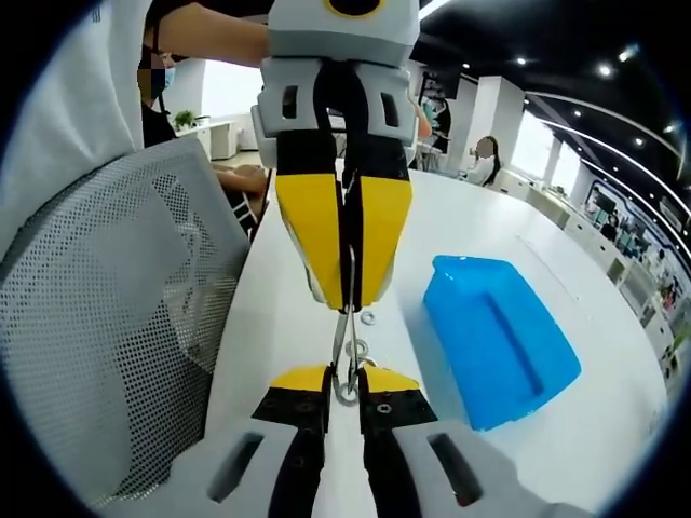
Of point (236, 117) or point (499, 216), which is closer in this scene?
point (499, 216)

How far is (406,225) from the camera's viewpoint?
0.38m

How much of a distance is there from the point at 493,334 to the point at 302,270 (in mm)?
226

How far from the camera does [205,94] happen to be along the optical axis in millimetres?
2982

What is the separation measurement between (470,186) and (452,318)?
0.82m

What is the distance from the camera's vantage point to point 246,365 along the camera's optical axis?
15.1 centimetres

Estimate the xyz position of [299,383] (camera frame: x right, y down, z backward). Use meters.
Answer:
(-0.020, 0.049, -0.082)

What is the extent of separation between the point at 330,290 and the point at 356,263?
0.01m

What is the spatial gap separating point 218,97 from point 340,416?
524.1 centimetres

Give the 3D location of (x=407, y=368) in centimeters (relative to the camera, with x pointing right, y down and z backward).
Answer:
(4.9, 8.6, -17.1)

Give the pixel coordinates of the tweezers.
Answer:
[343,336]

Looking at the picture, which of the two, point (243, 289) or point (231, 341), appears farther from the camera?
point (243, 289)

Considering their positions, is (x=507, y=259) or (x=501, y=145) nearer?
(x=507, y=259)

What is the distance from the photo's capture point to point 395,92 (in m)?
0.09

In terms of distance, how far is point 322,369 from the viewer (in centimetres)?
9.8

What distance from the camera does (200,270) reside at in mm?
213

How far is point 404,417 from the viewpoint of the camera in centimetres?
6.3

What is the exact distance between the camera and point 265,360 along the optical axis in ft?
0.52
